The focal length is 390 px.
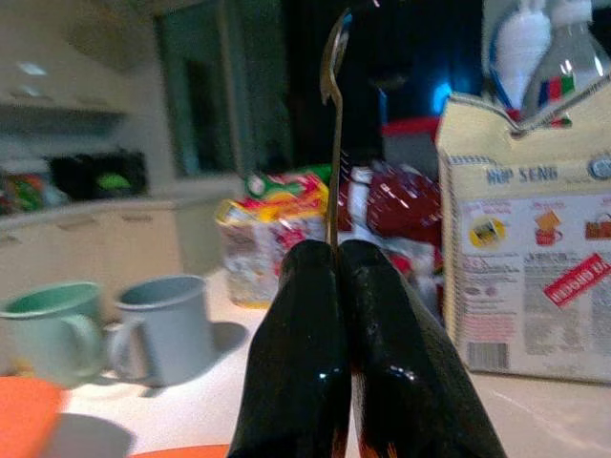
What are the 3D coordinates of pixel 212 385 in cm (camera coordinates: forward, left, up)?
(32.6, 7.9, -13.5)

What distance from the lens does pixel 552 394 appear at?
275 millimetres

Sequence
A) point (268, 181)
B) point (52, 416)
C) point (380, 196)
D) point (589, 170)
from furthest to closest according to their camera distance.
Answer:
point (268, 181), point (380, 196), point (589, 170), point (52, 416)

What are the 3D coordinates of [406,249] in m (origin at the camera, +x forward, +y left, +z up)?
(0.385, -0.100, -0.024)

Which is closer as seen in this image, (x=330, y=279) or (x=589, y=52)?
(x=330, y=279)

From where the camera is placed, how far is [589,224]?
0.256 metres

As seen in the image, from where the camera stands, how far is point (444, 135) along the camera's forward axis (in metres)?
0.307

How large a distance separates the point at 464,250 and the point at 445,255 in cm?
2.8

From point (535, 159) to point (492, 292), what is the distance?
10.0 cm

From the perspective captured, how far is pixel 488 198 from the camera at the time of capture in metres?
0.277

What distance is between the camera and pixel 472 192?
0.282 meters

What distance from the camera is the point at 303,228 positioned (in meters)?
0.444

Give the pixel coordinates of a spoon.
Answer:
[337, 127]

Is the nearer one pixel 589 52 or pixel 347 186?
pixel 589 52

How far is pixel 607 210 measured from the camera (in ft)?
0.822

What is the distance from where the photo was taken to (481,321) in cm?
29.4

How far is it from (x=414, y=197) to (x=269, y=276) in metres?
0.193

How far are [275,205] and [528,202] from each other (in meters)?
0.293
